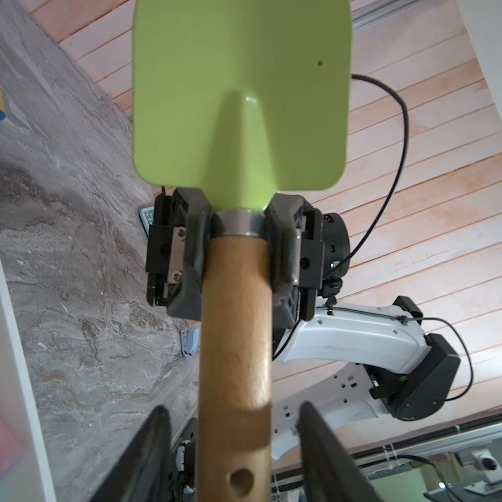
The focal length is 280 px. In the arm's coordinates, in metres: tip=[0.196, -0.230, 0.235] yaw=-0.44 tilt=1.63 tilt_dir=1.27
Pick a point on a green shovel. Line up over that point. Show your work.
Green shovel: pixel (240, 91)
Where the gripper would land: left of the picture
Offset right in the picture ≈ -0.088 m, after correcting for the viewing angle (in raw pixels, the point is right of the landing spot)
Offset up in the picture ≈ 0.020 m
Picture right, in the arm's axes = (cos(yaw), sin(yaw)) = (cos(-0.44), sin(-0.44)) = (0.905, -0.426)
Picture up, in the arm's axes = (-sin(yaw), cos(yaw)) = (0.426, 0.905)
Move = offset right * picture right + offset up * picture up = -0.088 * (0.905, -0.426) + 0.020 * (0.426, 0.905) = (-0.071, 0.056) m
Goal = tip + move = (0.196, -0.230) + (-0.071, 0.056) = (0.125, -0.174) m
Distance to move = sqrt((-0.071)^2 + 0.056^2) = 0.090 m
Lined up already (within 0.02 m)? 0.090 >= 0.02, so no
